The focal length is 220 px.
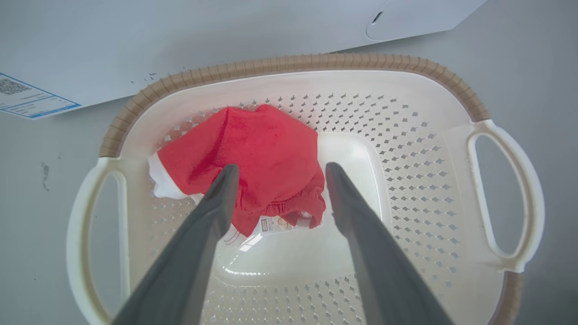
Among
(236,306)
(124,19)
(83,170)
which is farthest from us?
(83,170)

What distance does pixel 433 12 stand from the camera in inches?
10.27

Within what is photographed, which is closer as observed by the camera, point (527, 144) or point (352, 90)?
point (352, 90)

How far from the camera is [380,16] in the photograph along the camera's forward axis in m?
0.250

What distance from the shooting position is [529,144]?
12.99 inches

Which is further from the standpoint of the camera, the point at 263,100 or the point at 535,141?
the point at 535,141

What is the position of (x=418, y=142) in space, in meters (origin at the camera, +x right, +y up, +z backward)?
(0.150, 0.016, -0.254)

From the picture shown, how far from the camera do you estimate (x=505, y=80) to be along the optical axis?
0.347m

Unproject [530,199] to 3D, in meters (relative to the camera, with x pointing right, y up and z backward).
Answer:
(0.182, -0.032, -0.158)

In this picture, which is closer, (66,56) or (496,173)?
(66,56)

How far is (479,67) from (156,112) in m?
0.462

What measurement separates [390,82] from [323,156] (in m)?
0.140

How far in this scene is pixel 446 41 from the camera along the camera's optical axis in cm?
35.3

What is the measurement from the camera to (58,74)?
0.223m

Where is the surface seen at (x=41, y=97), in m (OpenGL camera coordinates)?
(-0.293, 0.071, -0.253)

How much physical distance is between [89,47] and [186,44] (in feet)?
0.279

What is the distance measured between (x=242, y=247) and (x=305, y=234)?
86mm

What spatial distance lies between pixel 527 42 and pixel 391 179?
13.94 inches

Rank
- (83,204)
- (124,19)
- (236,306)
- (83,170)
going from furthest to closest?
(83,170), (236,306), (124,19), (83,204)

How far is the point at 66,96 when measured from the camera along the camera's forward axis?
0.872ft

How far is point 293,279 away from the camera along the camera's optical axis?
28.5cm

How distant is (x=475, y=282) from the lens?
188 mm

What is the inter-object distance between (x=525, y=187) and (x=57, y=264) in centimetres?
53.8
